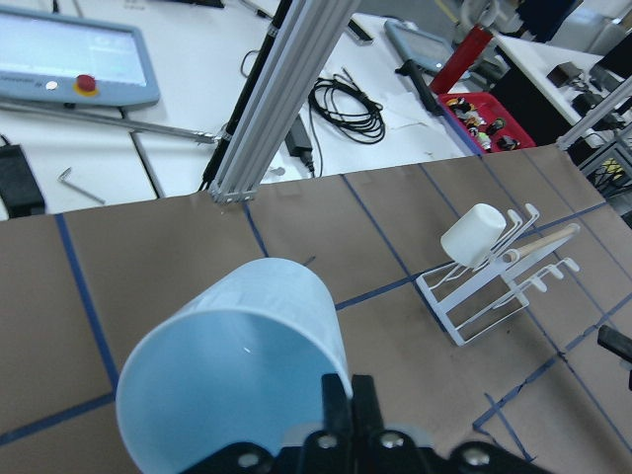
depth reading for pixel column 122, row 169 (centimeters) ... 76.5
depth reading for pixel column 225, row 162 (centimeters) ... 63.4
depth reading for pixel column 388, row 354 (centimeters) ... 67.5
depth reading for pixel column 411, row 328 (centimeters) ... 72.6
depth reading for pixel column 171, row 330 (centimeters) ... 17.1
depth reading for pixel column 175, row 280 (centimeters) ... 57.7
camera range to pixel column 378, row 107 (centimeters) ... 134.2
